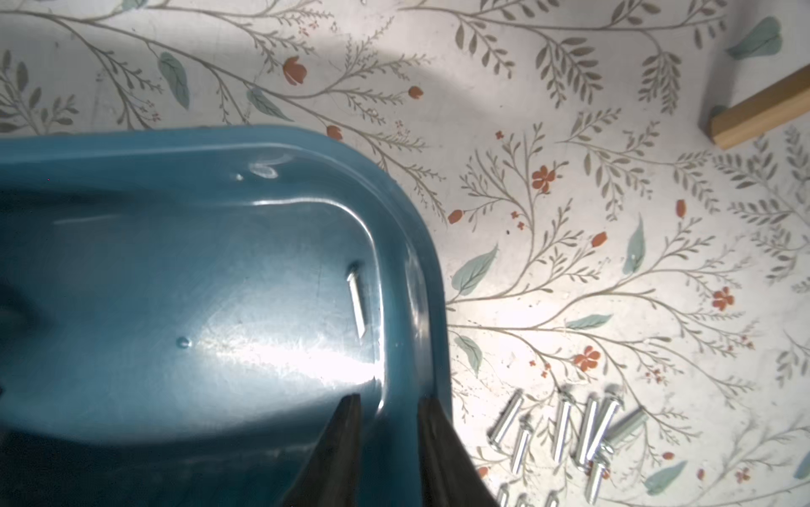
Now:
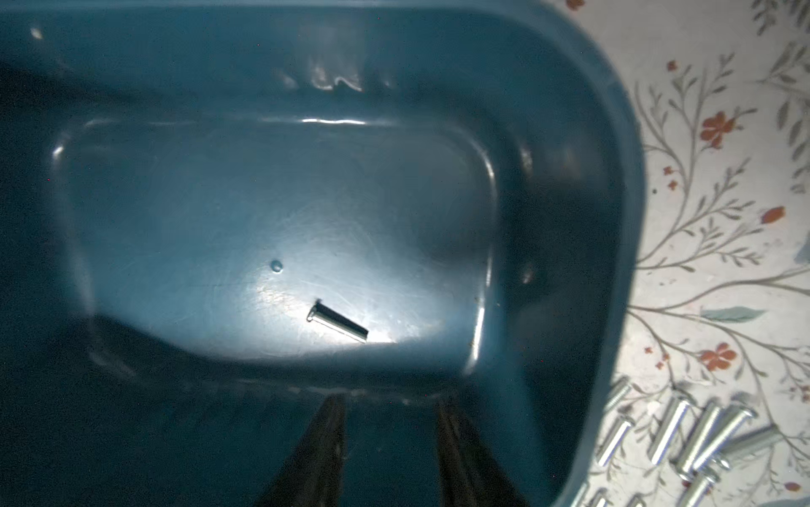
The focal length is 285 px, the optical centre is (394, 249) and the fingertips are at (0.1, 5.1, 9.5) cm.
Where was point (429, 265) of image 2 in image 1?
[331, 319]
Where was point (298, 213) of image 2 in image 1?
[197, 289]
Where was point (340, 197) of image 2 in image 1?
[237, 268]
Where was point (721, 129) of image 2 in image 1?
[546, 179]
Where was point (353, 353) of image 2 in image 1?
[272, 414]
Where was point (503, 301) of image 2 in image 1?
[400, 342]
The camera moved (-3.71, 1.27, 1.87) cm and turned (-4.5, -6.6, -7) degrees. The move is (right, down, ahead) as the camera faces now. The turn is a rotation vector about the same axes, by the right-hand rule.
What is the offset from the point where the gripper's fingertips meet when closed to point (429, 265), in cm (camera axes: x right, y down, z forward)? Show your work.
Match in image 1: (331, 319)
Lens distortion: small
With the camera's turn undone = (331, 319) rotated by (4.5, 6.6, 7) degrees = (359, 289)
Parallax in x = 359 - 429 = -70 px
Pixels from centre = 359 - 394 = -35 px
Depth = (focal length * move right - pixels from centre * move ahead) / parallax = (285 * (-3.71) - (-35) * 1.87) / (-70) = (-1057.35 - (-65.45)) / (-70) = -991.9 / (-70) = 14.2 cm
Right of the camera = (x - centre x) * depth / focal length = (429 - 394) * 14.2 / 285 = 1.7 cm
Down from the camera = (y - centre y) * depth / focal length = (265 - 249) * 14.2 / 285 = 0.8 cm
Offset = (right, down, depth) - fingertips = (1.7, 0.8, 14.2) - (0.1, 5.1, 9.5) = (1.6, -4.3, 4.7) cm
Between the fingers? no
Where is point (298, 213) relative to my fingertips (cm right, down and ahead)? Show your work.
Match in image 1: (197, 289)
Lens distortion: small
With the camera's turn undone = (197, 289) rotated by (4.5, 6.6, 7) degrees = (241, 244)
Parallax in x = 241 - 298 = -57 px
Pixels from centre = 241 - 394 = -153 px
Depth = (focal length * move right - pixels from centre * move ahead) / parallax = (285 * (-3.71) - (-153) * 1.87) / (-57) = (-1057.35 - (-286.11)) / (-57) = -771.24 / (-57) = 13.5 cm
Right of the camera = (x - centre x) * depth / focal length = (298 - 394) * 13.5 / 285 = -4.5 cm
Down from the camera = (y - centre y) * depth / focal length = (213 - 249) * 13.5 / 285 = -1.7 cm
Offset = (right, down, depth) - fingertips = (-4.5, -1.7, 13.5) - (0.1, 5.1, 9.5) = (-4.6, -6.8, 4.0) cm
Between the fingers? no
